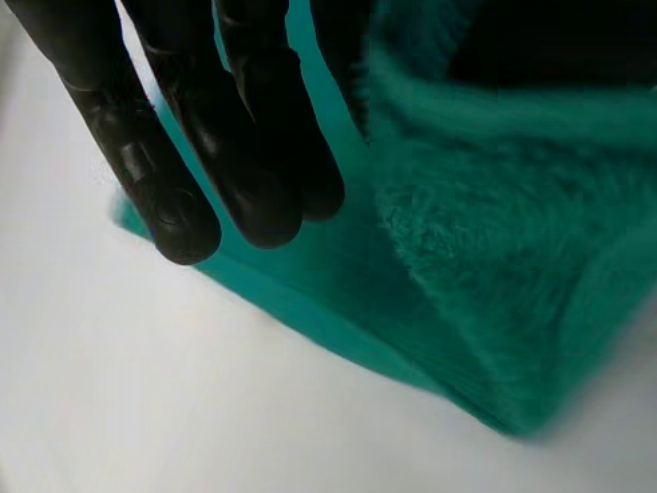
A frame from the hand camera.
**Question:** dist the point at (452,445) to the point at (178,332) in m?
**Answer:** 0.163 meters.

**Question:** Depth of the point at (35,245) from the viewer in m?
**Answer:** 0.451 meters.

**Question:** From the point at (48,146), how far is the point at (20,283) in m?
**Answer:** 0.124 meters.

